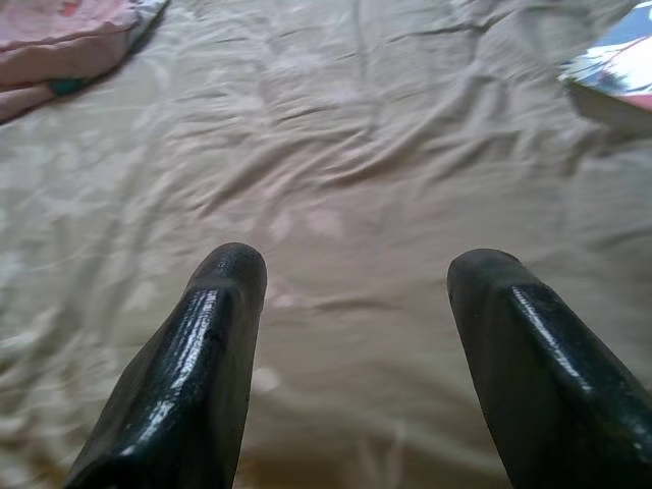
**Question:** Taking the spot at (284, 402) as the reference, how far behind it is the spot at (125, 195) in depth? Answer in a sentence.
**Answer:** The spot at (125, 195) sits 15.7 cm further back.

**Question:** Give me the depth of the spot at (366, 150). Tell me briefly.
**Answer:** 42.4 cm or so.

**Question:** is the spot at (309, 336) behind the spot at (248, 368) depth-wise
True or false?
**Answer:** true

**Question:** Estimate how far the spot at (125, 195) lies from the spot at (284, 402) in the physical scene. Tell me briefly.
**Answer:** 29.4 cm or so.

